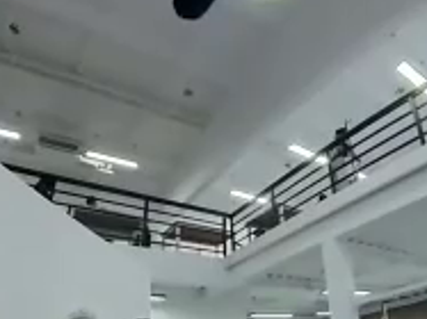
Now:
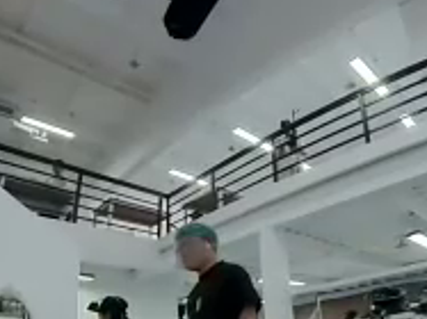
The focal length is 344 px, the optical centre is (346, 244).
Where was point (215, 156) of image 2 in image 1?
[273, 173]
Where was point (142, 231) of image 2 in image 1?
[209, 250]
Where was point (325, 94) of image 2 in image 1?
[375, 102]
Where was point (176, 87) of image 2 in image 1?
[230, 111]
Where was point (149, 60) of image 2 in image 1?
[201, 87]
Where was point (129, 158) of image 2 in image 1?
[191, 182]
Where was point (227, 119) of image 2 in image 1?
[281, 137]
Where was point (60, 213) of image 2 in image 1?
[129, 238]
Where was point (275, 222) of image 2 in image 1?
[336, 233]
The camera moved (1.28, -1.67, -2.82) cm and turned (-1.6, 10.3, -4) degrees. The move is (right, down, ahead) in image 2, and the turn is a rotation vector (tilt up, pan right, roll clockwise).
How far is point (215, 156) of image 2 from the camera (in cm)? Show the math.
In image 1: (273, 173)
Lens distortion: too large to triangulate
Estimated depth: about 770.3 cm
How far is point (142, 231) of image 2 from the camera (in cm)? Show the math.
In image 1: (209, 250)
Lens distortion: too large to triangulate
Estimated depth: about 546.7 cm
